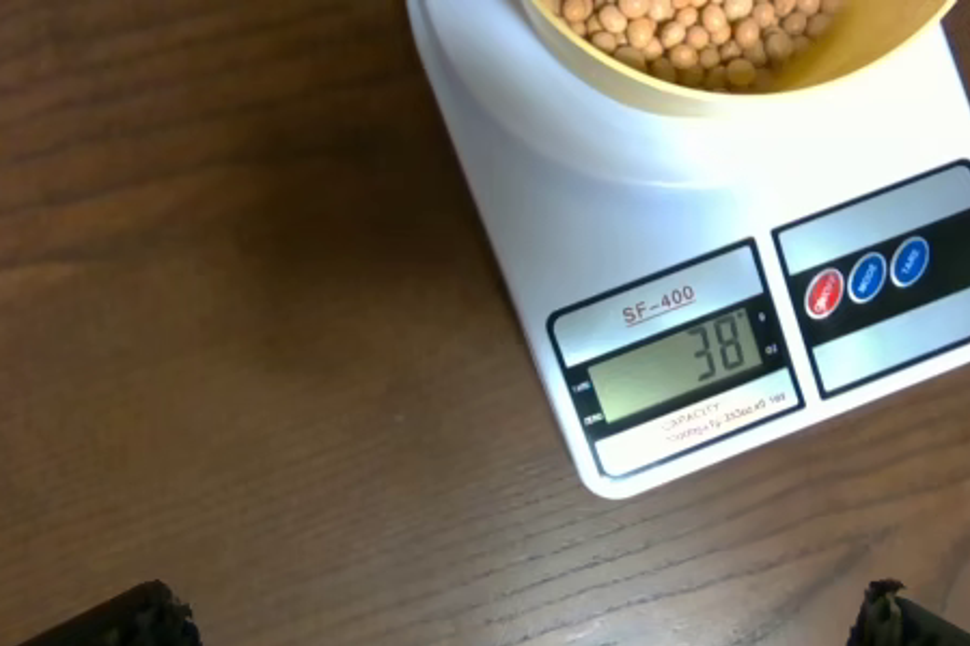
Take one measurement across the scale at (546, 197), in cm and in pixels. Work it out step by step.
Actual span ~ 15.1 cm
Edges: (497, 257), (961, 84)
Span in pixels = sqrt((961 - 497)**2 + (257 - 84)**2) = 495 px
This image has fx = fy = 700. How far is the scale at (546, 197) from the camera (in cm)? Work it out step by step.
Distance from the camera = focal length * actual span / span in pixels = 700 * 15.1 / 495 = 21.4 cm
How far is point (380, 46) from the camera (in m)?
0.22
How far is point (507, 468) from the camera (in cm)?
22.9
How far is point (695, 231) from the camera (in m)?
0.21
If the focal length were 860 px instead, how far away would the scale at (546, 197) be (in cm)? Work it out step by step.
Distance from the camera = focal length * actual span / span in pixels = 860 * 15.1 / 495 = 26.2 cm
